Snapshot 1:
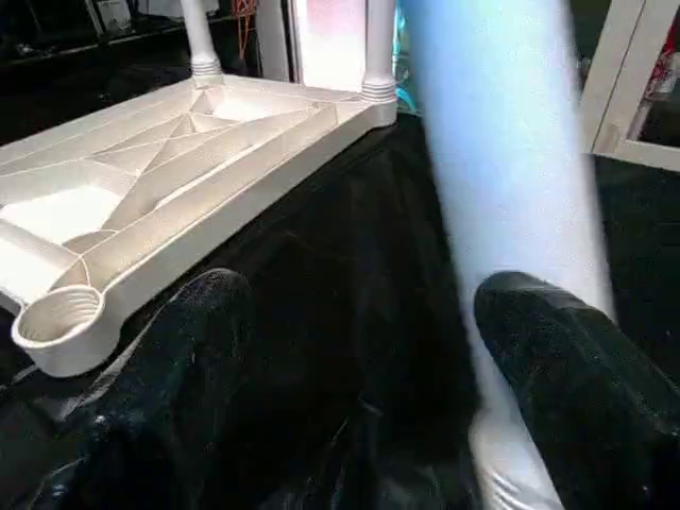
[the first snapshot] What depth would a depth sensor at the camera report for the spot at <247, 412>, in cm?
26.4 cm

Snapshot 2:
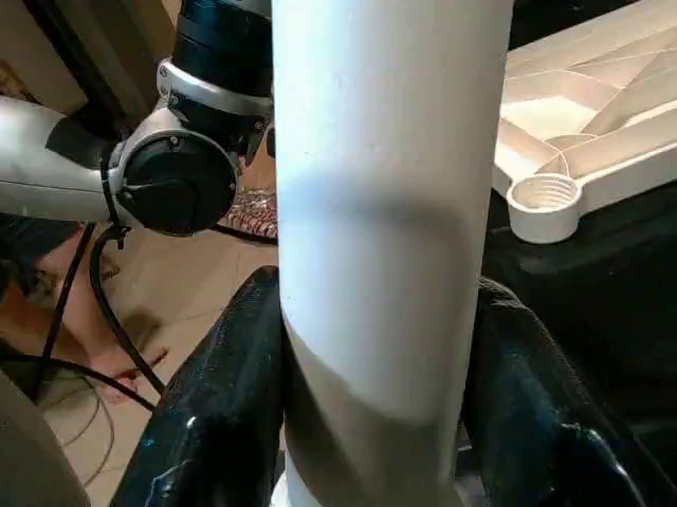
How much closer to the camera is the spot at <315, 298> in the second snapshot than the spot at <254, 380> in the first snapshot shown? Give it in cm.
20.9 cm

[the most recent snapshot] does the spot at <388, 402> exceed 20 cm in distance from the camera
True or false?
false

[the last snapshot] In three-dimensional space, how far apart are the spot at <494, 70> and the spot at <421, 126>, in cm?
1.6 cm

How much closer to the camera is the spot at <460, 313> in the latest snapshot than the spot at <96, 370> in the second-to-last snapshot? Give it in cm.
21.2 cm

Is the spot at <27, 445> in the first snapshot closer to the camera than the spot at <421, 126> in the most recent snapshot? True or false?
false

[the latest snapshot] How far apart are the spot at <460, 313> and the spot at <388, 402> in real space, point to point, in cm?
2.2 cm

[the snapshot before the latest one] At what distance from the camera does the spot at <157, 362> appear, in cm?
6.9 cm

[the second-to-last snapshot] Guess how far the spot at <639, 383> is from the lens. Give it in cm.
6.4 cm

